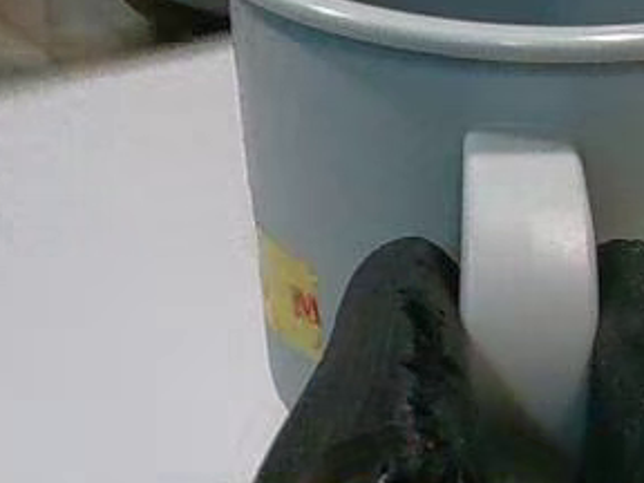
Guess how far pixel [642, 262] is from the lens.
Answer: It's 3.2 inches away.
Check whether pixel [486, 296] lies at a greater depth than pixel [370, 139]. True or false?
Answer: false
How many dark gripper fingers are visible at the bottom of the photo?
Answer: two
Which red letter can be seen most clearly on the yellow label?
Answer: M
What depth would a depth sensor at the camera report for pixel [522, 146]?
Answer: About 3.5 inches from the camera.
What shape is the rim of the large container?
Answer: round, curved
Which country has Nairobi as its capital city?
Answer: Kenya
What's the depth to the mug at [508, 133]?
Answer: The camera is 3.6 inches from the mug at [508, 133].
